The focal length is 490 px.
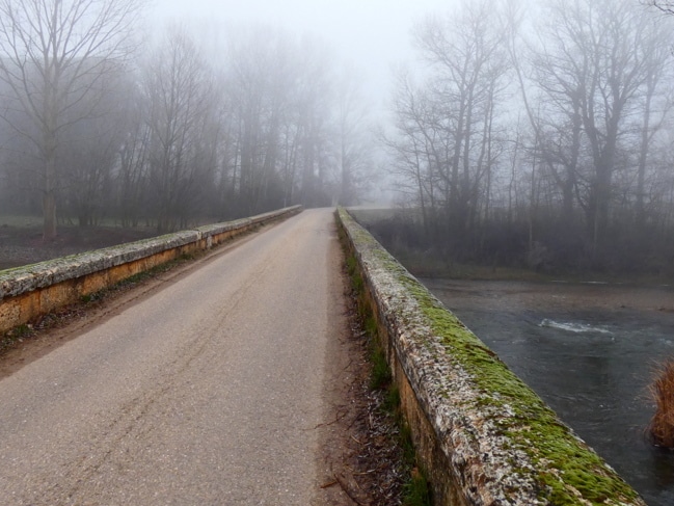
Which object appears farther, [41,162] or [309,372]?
[41,162]

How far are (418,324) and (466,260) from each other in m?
24.1

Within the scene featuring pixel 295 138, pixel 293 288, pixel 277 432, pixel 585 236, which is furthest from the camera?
pixel 295 138

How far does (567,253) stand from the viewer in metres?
25.7

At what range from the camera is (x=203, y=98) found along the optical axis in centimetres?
2553

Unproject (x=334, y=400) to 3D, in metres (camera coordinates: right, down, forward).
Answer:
(-0.03, 1.10, 3.83)

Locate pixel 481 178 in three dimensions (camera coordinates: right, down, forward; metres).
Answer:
(8.42, -4.48, 29.23)

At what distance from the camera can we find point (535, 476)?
166cm

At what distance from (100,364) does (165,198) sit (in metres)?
22.0

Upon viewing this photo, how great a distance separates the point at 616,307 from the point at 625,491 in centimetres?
1799

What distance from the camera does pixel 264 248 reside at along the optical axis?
1398cm

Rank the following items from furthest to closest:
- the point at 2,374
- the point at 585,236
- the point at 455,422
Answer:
the point at 585,236
the point at 2,374
the point at 455,422

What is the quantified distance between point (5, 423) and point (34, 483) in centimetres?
91

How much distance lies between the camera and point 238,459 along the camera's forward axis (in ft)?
9.34

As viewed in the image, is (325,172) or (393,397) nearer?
(393,397)

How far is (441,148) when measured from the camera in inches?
1153

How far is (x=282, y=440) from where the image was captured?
3142 mm

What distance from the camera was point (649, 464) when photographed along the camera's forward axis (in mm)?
6789

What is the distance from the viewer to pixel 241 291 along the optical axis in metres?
7.84

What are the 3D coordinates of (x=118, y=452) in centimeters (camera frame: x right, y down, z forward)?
(-124, 112, 281)

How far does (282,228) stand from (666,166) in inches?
808

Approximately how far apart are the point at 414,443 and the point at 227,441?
112cm

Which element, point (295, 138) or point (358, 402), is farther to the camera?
point (295, 138)
